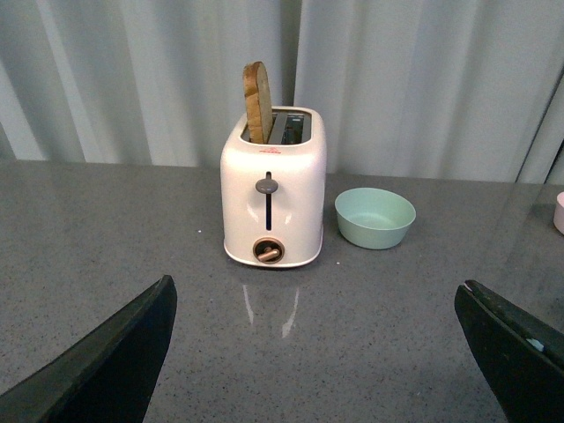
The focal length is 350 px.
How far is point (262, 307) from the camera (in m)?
0.417
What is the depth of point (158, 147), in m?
0.732
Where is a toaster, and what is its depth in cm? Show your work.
Location: (273, 181)
Edge pixels: (221, 187), (323, 187)
Apparent span = 323 - 221 = 102 px
Physical span ≈ 12.1 cm
Distance = focal length × physical span / apparent span = 350 × 12.1 / 102 = 41.5 cm
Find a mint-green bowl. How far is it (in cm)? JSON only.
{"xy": [374, 218], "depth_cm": 58.4}
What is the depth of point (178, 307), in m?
0.414
